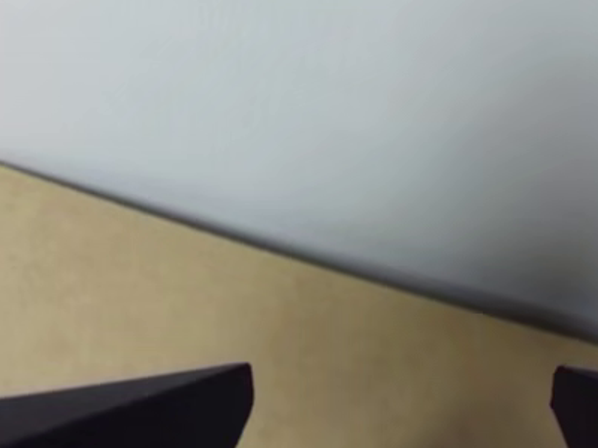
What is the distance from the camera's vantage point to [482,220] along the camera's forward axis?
221 mm

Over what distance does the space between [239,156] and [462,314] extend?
11.9 cm

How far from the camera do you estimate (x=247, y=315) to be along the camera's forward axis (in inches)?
8.06

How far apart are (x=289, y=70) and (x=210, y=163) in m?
0.06

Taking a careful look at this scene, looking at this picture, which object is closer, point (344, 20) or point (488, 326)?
point (344, 20)

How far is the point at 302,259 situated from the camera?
0.829 ft

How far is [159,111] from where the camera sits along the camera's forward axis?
20.8 centimetres

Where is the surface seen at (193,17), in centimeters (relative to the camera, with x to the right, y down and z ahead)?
(-4.0, -7.3, 17.2)

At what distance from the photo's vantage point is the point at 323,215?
0.779 feet

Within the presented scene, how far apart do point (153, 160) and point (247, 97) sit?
0.06 meters

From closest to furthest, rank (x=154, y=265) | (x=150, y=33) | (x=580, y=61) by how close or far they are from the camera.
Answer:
(x=580, y=61) → (x=150, y=33) → (x=154, y=265)

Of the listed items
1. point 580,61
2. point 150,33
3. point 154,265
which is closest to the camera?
point 580,61

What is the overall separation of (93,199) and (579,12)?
215 mm

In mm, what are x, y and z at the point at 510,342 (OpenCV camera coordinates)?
(92, 53, 210)

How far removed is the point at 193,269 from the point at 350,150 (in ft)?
0.27

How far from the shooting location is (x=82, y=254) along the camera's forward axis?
21.2 centimetres

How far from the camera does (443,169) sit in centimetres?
20.4

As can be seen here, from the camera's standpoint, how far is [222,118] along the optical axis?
0.674 ft

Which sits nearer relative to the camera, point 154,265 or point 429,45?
point 429,45

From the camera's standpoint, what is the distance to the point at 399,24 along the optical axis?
0.16 m

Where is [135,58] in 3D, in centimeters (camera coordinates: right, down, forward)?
(-6.6, -6.4, 19.0)

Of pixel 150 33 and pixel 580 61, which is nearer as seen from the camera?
pixel 580 61

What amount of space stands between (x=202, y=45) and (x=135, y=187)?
0.09 metres
